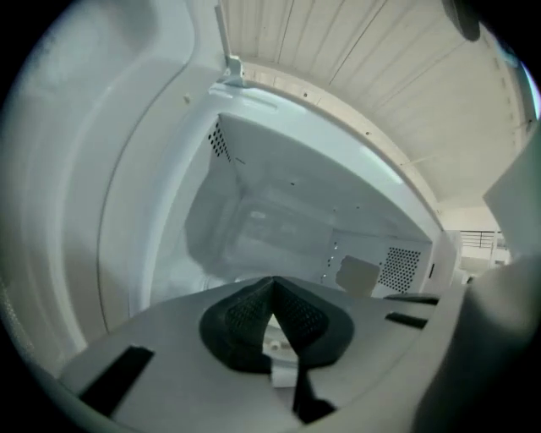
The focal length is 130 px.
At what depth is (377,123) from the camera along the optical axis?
1.148 m

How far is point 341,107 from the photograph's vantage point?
3.855 feet

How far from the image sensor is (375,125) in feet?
3.746

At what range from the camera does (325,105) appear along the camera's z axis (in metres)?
1.313

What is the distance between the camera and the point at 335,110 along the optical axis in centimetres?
131.8
